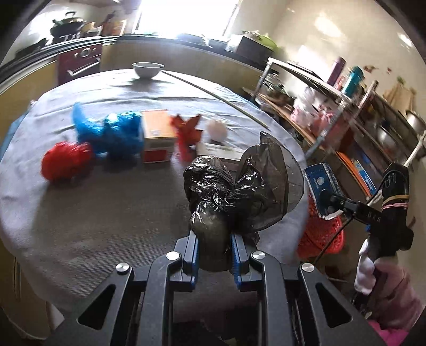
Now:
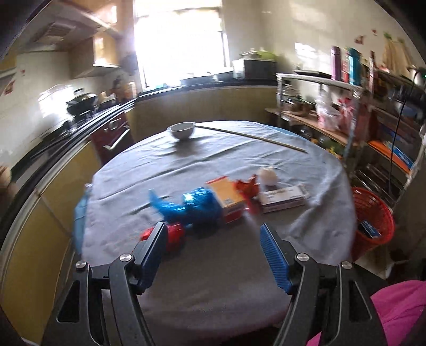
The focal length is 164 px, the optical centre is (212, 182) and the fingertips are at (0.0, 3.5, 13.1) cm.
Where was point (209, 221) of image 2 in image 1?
[125, 153]
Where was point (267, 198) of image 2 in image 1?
[206, 149]
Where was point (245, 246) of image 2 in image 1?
[156, 194]
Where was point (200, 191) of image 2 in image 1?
[127, 113]
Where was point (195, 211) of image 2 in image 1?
[112, 134]
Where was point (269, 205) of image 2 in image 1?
[207, 157]
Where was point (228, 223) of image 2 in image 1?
[147, 163]
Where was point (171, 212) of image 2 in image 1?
[86, 129]
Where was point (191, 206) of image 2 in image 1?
[110, 126]
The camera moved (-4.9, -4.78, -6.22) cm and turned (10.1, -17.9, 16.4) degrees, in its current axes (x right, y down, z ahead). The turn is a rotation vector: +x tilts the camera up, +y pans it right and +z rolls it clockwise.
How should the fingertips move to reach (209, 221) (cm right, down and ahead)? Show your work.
Match in image 1: (125, 153)
Lens distortion: too large to triangulate
Estimated depth ≈ 28.9 cm
Right of the camera = (x − centre x) × depth / focal length = (209 − 212) × 28.9 / 164 = -0.5 cm
Down from the camera = (y − centre y) × depth / focal length = (221 − 182) × 28.9 / 164 = 6.9 cm
Offset = (right, down, depth) − fingertips = (-0.5, 6.9, 28.9) − (0.0, 3.5, 13.1) = (-0.5, 3.4, 15.8) cm
If I closed now, would that point be between the fingertips? no
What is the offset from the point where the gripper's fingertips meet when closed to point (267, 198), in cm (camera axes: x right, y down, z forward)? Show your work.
Match in image 1: (206, 149)
Lens distortion: small
Corrected for the turn = (206, 149) rotated by (-10.1, 17.9, -16.4) degrees = (252, 173)
Shift in y = 173 − 198 = -25 px
Pixels from centre = 173 − 182 = -9 px
Depth = (focal length × move down − pixels from centre × move ahead) / shift = (164 × (-4.78) − (-9) × (-6.22)) / (-25) = (-783.92 − 55.98) / (-25) = -839.9 / (-25) = 33.6 cm
Right of the camera ≈ 11.6 cm
Down from the camera ≈ 3.3 cm
Offset = (right, down, depth) − fingertips = (11.6, 3.3, 33.6) − (0.0, 3.5, 13.1) = (11.6, -0.2, 20.5) cm
If I closed now, would that point be between the fingertips? no
